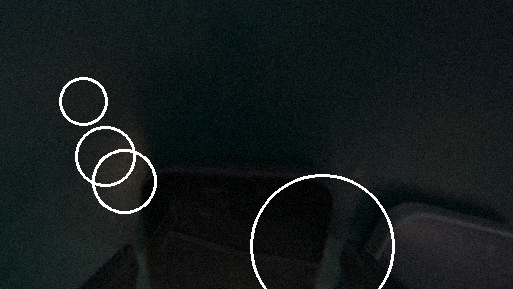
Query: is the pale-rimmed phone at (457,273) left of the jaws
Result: No
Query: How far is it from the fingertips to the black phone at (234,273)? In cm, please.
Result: 0.8 cm
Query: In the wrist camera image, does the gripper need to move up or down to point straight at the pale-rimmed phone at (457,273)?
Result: Down
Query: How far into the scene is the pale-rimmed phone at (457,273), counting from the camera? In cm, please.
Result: 10.8 cm
